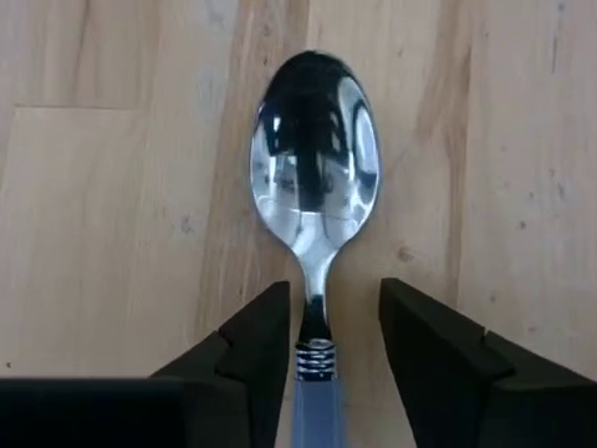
Looking through the camera, the pale blue translucent handle seen at (x=319, y=417) is about 9 cm away.
The surface at (x=185, y=29) is at a depth of 11 cm.
Comparing the surface at (x=260, y=335) with the surface at (x=37, y=174), the object at greater depth is the surface at (x=37, y=174).
The surface at (x=444, y=290) sits 10 cm from the camera.
The distance between the lens and the surface at (x=509, y=356) is 6 cm.
In this image, the depth of the surface at (x=30, y=197) is roughly 12 cm.
